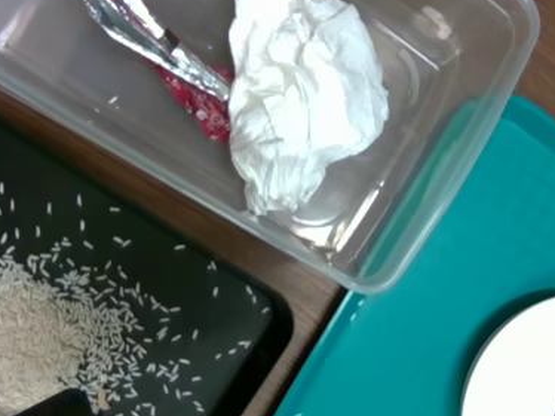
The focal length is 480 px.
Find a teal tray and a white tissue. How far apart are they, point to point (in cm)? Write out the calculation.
Teal tray: pixel (554, 228), depth ≈ 38.5 cm
White tissue: pixel (310, 95), depth ≈ 29.4 cm
Difference in the image plane ≈ 20.7 cm
Depth difference = 38.5 - 29.4 = 9.1 cm
Straight-line distance = sqrt(difference in the image plane^2 + depth difference^2) = sqrt(20.7^2 + 9.1^2) = 22.6 cm
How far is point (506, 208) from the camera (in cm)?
37.6
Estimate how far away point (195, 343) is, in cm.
33.6
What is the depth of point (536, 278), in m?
0.38
